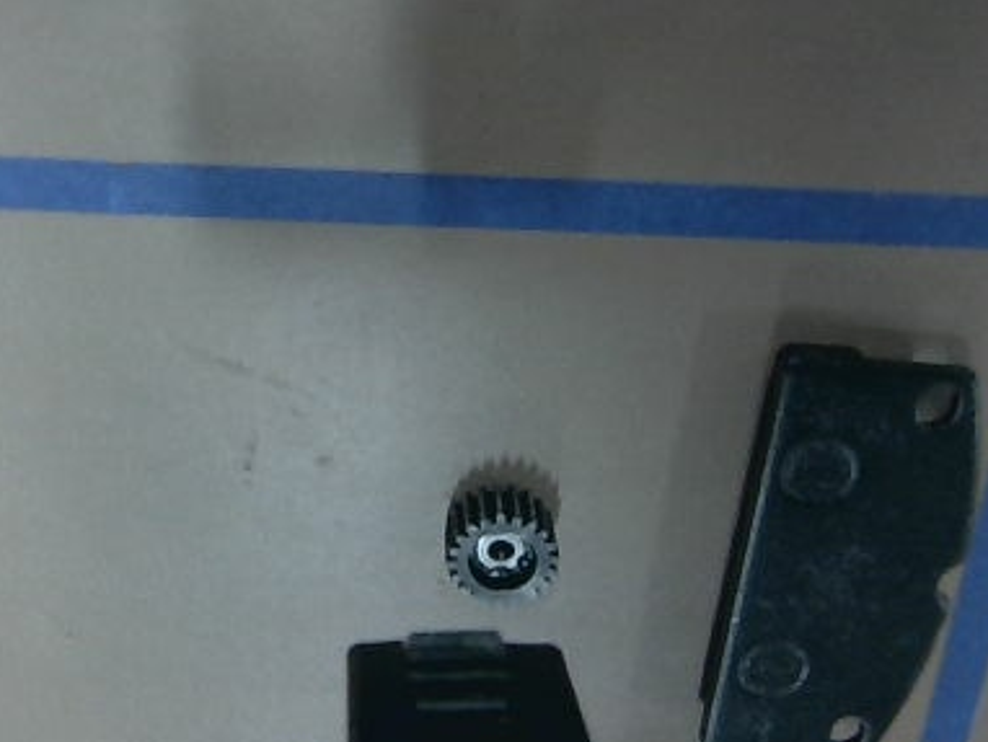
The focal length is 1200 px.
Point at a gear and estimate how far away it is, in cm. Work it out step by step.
Position in the image: (500, 528)
Edge pixels: (501, 461), (501, 598)
Span in pixels = 598 − 461 = 137 px
Physical span ≈ 2.6 cm
Distance = focal length × physical span / span in pixels = 1200 × 2.6 / 137 = 22.8 cm
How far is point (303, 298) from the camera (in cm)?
22.2
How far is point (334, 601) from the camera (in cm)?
24.8
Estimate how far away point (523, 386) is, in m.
0.227
